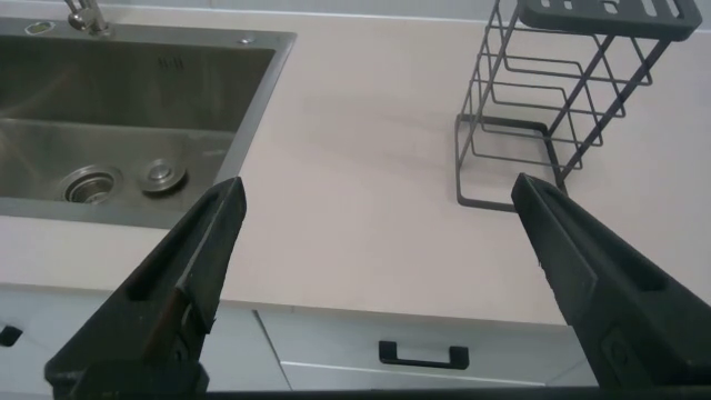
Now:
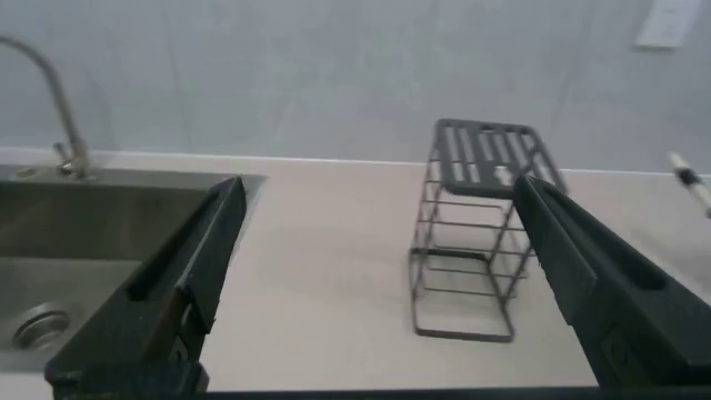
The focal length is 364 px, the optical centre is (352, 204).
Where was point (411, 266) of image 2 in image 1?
[458, 133]
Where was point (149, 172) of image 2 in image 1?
[168, 28]
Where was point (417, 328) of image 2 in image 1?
[460, 198]
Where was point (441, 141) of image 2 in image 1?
out of view
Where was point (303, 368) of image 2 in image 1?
[338, 231]
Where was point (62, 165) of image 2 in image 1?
[71, 16]
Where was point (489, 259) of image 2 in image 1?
[550, 130]
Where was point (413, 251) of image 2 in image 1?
[462, 118]
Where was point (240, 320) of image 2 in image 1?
[272, 182]
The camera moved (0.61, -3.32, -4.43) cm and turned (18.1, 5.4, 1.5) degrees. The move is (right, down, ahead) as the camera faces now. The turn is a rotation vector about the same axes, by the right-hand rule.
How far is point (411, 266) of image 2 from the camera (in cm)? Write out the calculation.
In image 1: (458, 133)
Lens distortion: small
Without the rotation = (458, 133) rotated by (-18.1, -5.4, -1.5) degrees = (420, 247)
Parallax in y = 247 − 266 = -19 px
Pixels from centre = 247 − 204 = 43 px
Depth = (focal length × move down − pixels from centre × move ahead) / parallax = (364 × (-3.32) − 43 × (-4.43)) / (-19) = (-1208.48 − (-190.49)) / (-19) = -1017.99 / (-19) = 53.6 cm
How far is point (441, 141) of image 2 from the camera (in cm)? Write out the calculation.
In image 1: out of view, so can't triangulate
Estimated depth ≈ 40.0 cm
